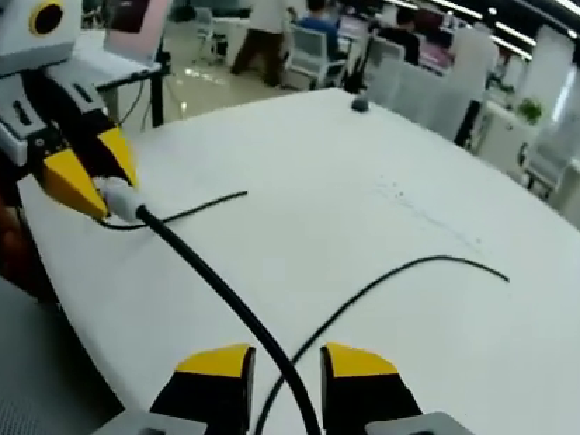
Say the depth of the point at <218, 268>.
Answer:
370 mm
What's the depth of the point at <261, 94> in this frame?
Answer:
3199 mm
Distance of the point at <184, 228> from camera < 800 mm?
Answer:
yes
Give me the depth of the point at <76, 315>.
Answer:
261 mm
Tell me which of the point at <195, 166> and the point at <323, 91> is more distant from the lens.
Answer:
the point at <323, 91>
Compute the depth of the point at <122, 402> in camera coordinates.
Answer:
211 mm
